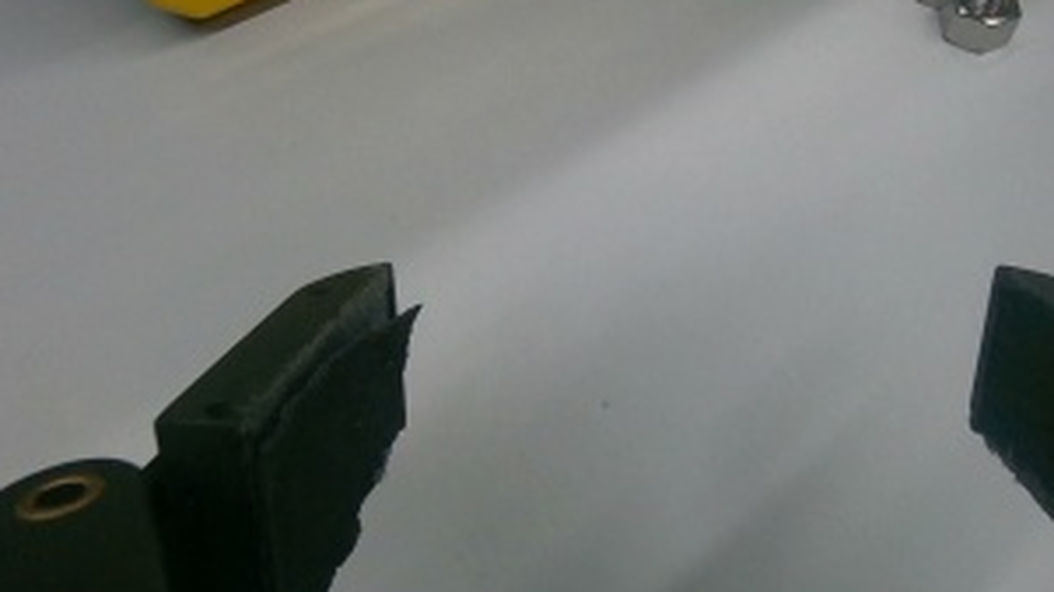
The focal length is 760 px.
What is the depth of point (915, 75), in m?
0.244
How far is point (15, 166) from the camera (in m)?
0.230
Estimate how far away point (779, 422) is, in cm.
18.0
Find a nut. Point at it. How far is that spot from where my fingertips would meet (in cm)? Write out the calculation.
Where the fingertips would meet: at (688, 310), depth: about 11.4 cm
Nut: at (982, 12), depth: about 24.6 cm
Forward = object depth - fingertip depth = 24.6 - 11.4 = 13.2 cm
Right of the fingertips: about 10.7 cm
Down from the fingertips: about -8.8 cm
Straight-line distance = sqrt(forward^2 + right^2 + down^2) = sqrt(13.2^2 + 10.7^2 + (-8.8)^2) = 19.1 cm
